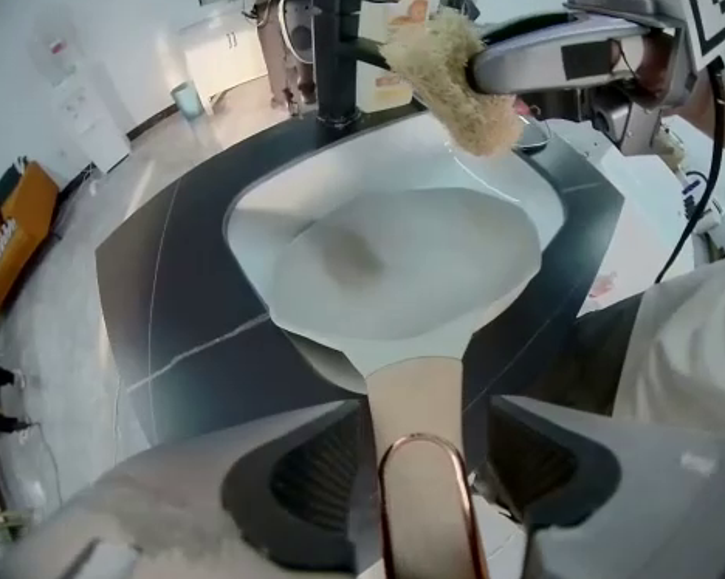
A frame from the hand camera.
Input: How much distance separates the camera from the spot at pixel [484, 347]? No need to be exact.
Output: approximately 8 in
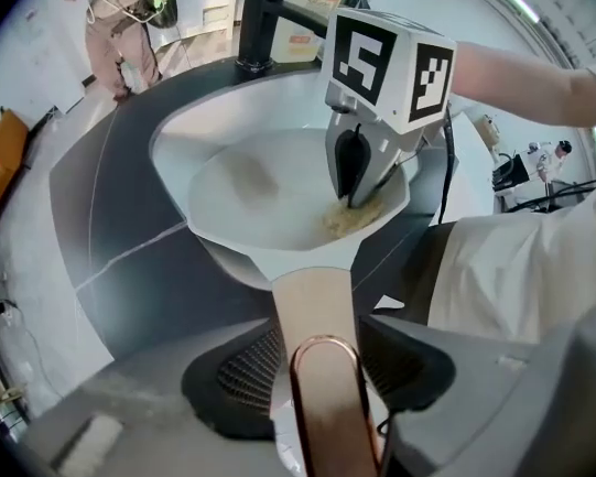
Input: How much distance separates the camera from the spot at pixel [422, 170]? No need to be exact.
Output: approximately 11 in
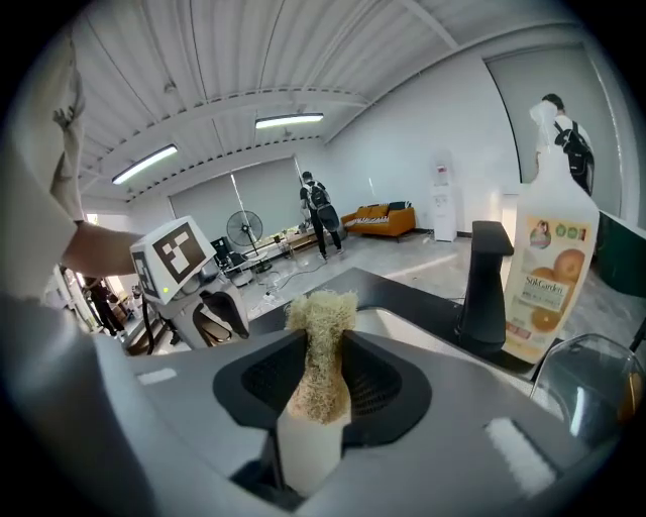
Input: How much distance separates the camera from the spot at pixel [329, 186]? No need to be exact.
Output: approximately 158 in
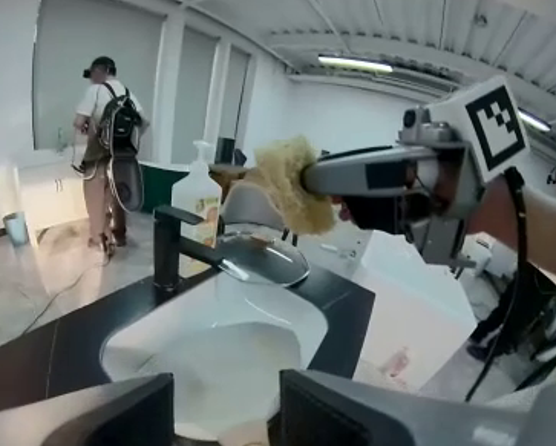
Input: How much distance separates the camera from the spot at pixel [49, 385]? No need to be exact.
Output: approximately 7 in
